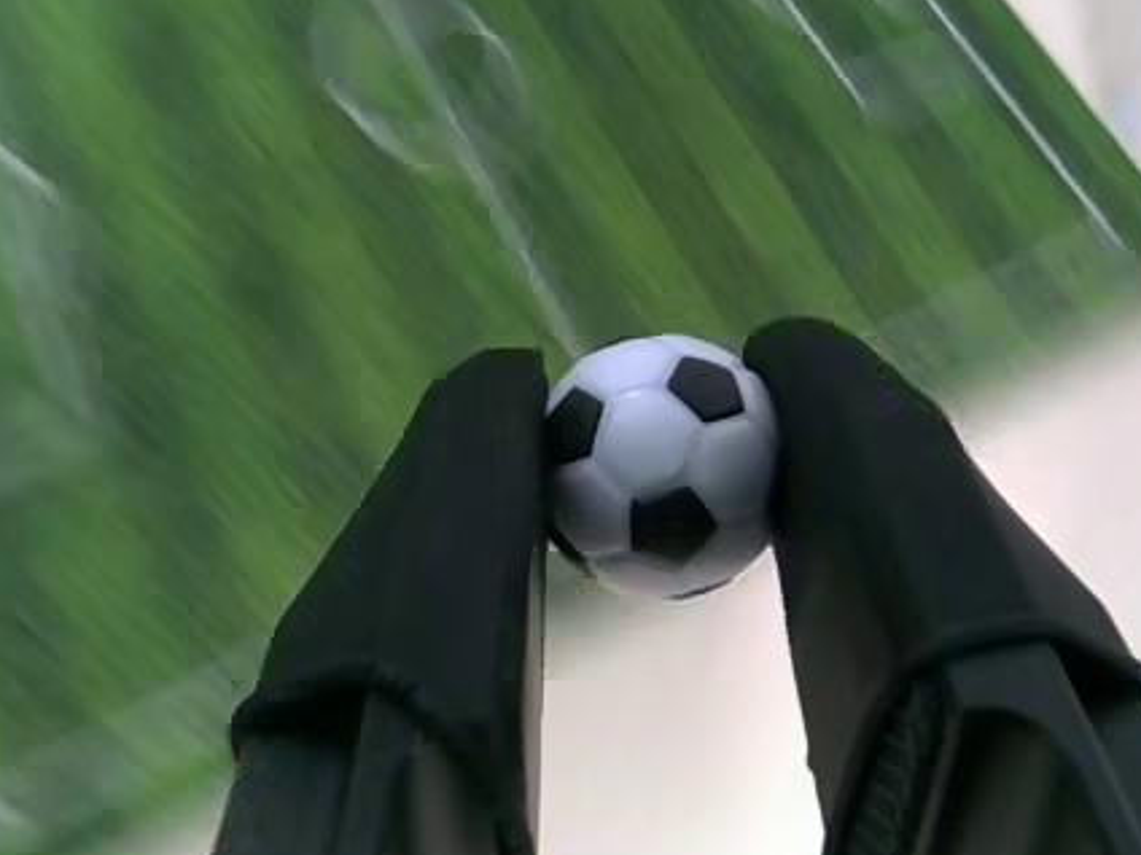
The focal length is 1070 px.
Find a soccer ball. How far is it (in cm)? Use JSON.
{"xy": [666, 463], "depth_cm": 8.3}
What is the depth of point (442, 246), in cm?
19.6
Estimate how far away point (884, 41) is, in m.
0.228
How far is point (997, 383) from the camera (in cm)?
19.7
